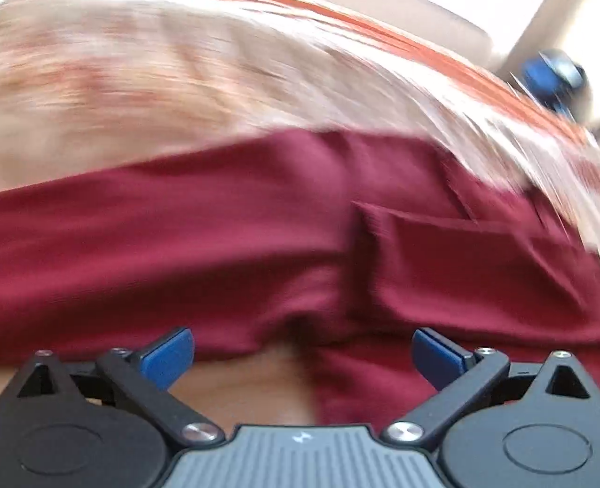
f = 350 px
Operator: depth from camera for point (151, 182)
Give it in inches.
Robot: I'd say 8.2 in.
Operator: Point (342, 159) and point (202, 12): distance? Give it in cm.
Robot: That's roughly 25.0 cm.
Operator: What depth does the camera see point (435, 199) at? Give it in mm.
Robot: 291 mm from the camera.
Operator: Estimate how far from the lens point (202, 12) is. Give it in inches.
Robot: Approximately 12.9 in.
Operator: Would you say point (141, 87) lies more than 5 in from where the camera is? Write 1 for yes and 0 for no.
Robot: 1
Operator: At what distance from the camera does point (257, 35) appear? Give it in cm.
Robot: Somewhere near 33.3 cm.
